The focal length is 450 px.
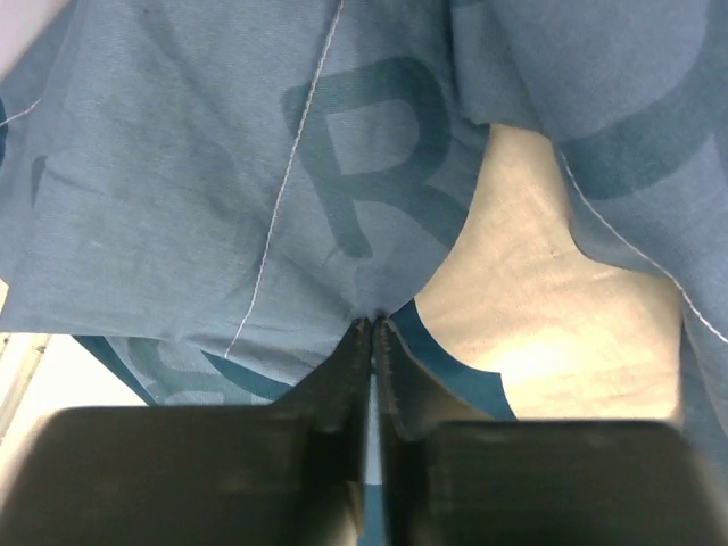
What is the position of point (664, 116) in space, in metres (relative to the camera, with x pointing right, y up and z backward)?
(0.067, 0.036, -0.100)

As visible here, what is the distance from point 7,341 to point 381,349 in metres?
0.201

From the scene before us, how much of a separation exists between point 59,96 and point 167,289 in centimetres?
7.0

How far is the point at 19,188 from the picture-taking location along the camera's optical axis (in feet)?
0.520

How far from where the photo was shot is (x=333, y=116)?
5.06 inches

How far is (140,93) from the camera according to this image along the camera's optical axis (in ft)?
0.445

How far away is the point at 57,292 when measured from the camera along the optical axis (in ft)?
0.527

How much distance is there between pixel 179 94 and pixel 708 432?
0.643 feet

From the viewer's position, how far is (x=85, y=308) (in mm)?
163

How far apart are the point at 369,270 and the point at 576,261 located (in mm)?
63

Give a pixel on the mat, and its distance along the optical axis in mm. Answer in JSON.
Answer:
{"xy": [341, 171], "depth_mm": 133}

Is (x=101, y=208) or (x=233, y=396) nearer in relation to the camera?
(x=101, y=208)

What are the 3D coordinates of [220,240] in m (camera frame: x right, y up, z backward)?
(-0.050, 0.011, -0.149)

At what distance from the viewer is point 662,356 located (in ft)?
0.454

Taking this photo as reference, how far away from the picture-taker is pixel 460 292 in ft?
0.469

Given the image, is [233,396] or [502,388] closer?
[502,388]

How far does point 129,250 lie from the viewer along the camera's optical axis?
15.4 cm

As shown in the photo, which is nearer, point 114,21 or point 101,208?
point 114,21
